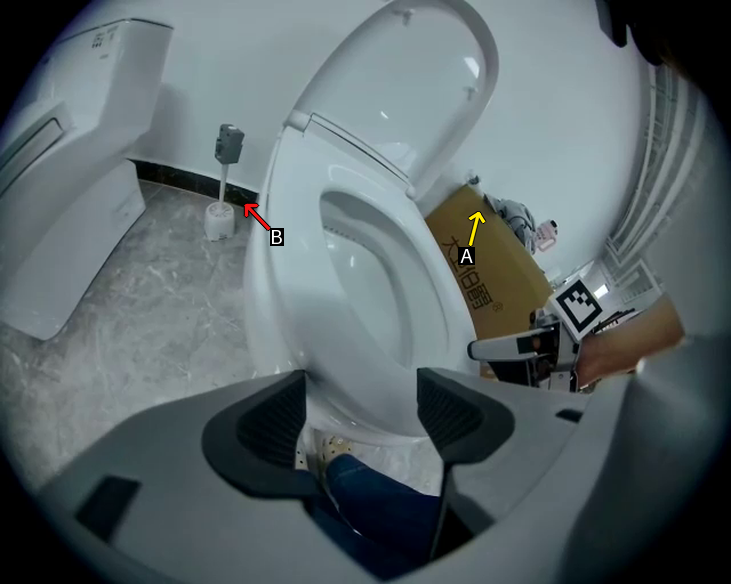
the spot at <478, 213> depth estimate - 61cm
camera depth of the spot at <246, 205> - 63cm
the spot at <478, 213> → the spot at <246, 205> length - 100cm
